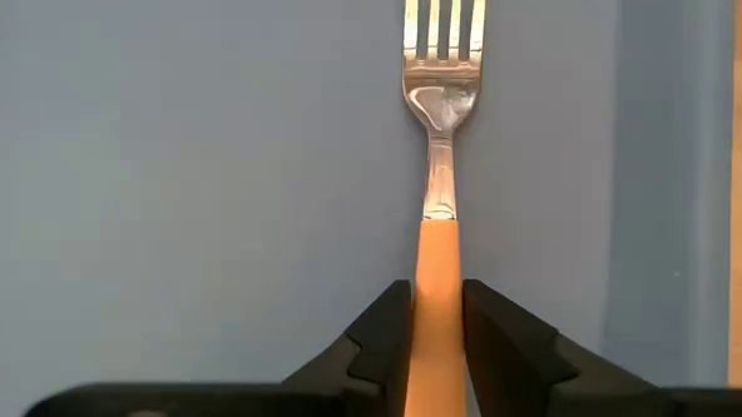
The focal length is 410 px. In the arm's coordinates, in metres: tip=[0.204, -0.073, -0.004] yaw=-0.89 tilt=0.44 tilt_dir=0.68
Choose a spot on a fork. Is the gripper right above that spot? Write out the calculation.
Fork: pixel (439, 150)
Going straight down, the gripper lands at: (438, 293)
Offset right in the image ≈ -0.001 m
Offset up in the image ≈ 0.039 m
Image right, in the arm's axes = (cos(yaw), sin(yaw)) = (cos(-0.89), sin(-0.89)) = (0.629, -0.777)
Image up, in the arm's axes = (-sin(yaw), cos(yaw)) = (0.777, 0.629)
Move = offset right × image right + offset up × image up = -0.001 × (0.629, -0.777) + 0.039 × (0.777, 0.629) = (0.030, 0.025) m
Goal = tip + move = (0.204, -0.073) + (0.030, 0.025) = (0.234, -0.048) m
Distance to move = √(0.030² + 0.025²) = 0.039 m
Lined up (within 0.02 m)? 0.039 ≥ 0.02, so no
